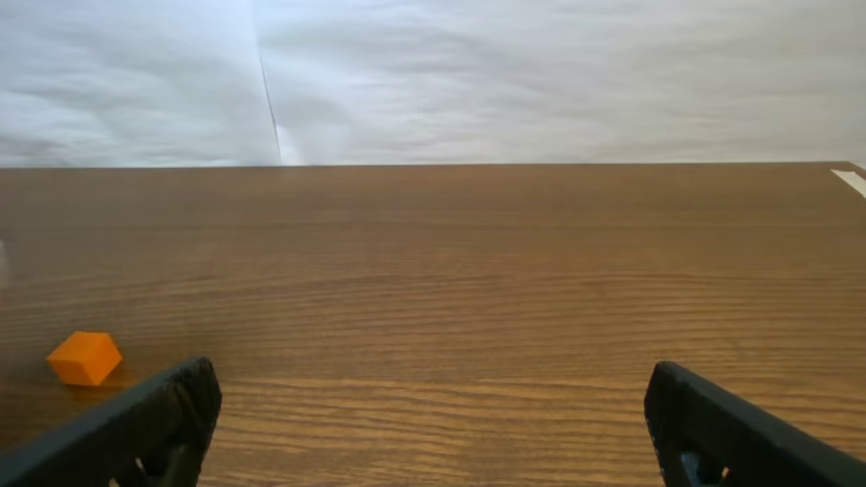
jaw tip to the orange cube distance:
12.7 inches
